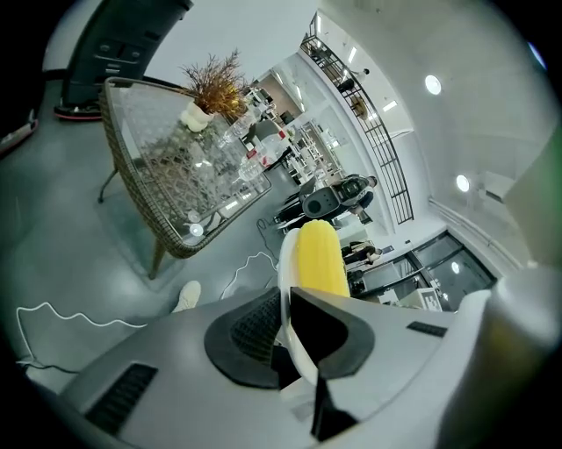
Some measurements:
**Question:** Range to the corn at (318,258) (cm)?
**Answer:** approximately 13.1 centimetres

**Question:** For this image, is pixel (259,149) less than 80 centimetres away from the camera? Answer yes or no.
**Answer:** yes

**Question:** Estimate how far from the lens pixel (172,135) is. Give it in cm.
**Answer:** approximately 28.9 centimetres

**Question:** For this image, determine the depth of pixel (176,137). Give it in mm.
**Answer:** approximately 302 millimetres

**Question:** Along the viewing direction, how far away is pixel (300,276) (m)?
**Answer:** approximately 0.128 metres

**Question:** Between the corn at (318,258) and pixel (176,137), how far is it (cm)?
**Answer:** approximately 50.3 centimetres

